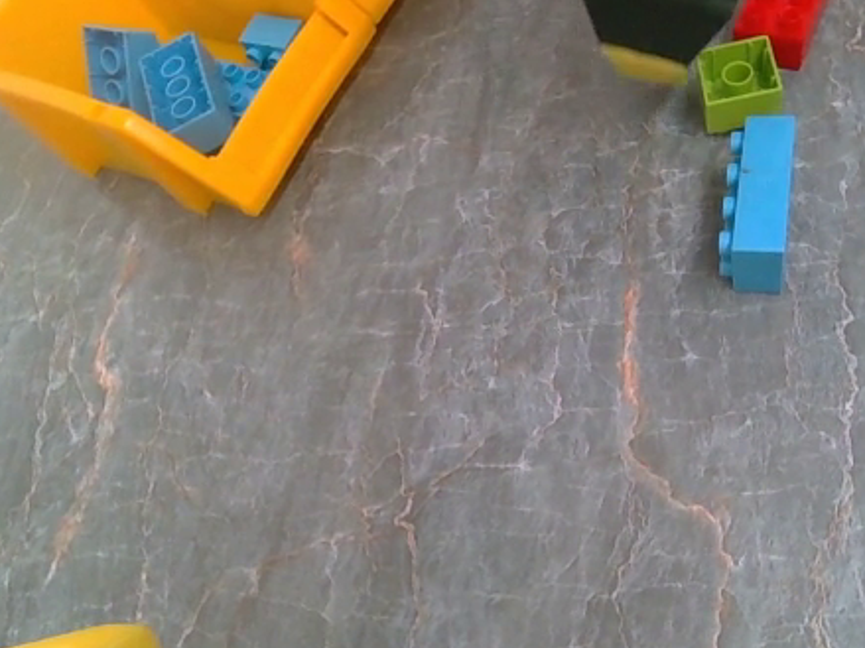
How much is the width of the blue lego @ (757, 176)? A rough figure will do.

24 millimeters

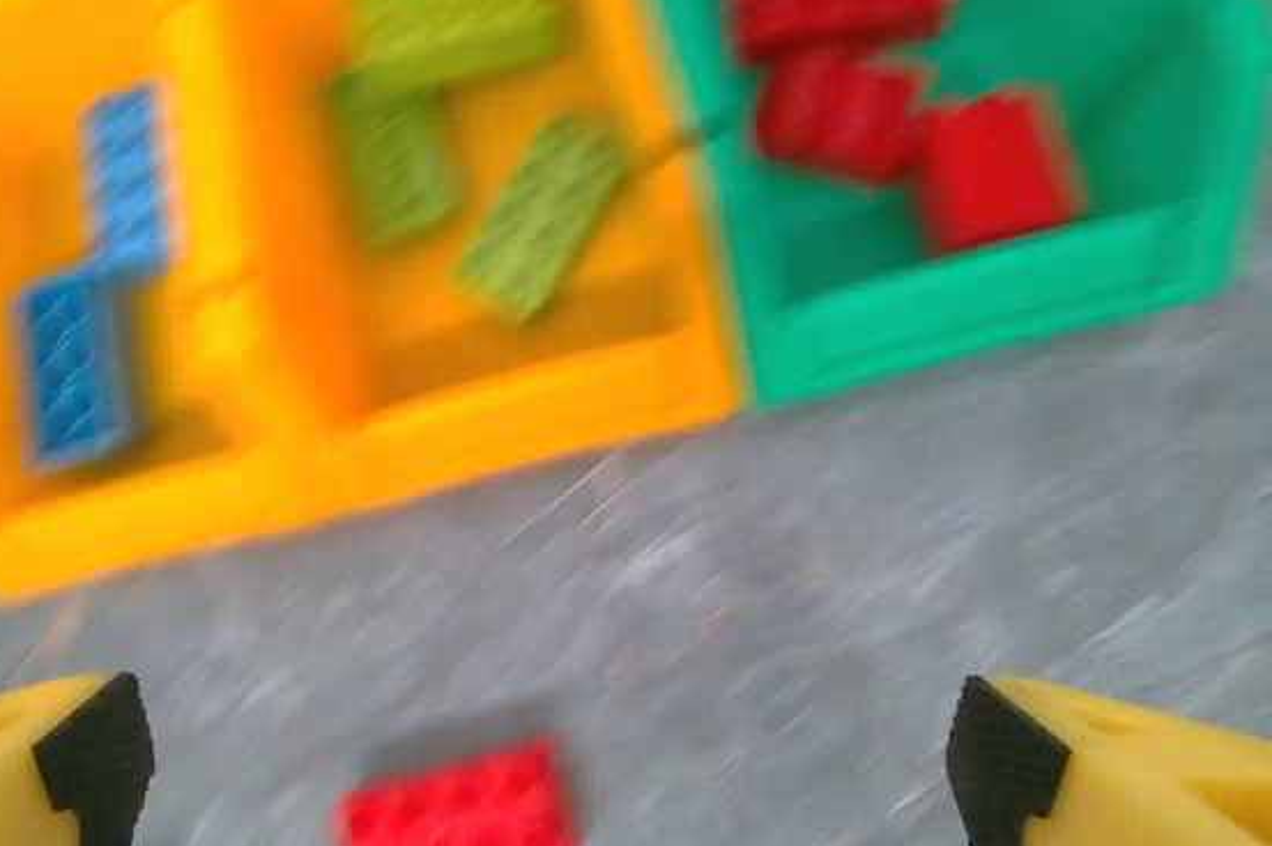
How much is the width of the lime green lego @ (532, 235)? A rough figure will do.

32 millimeters

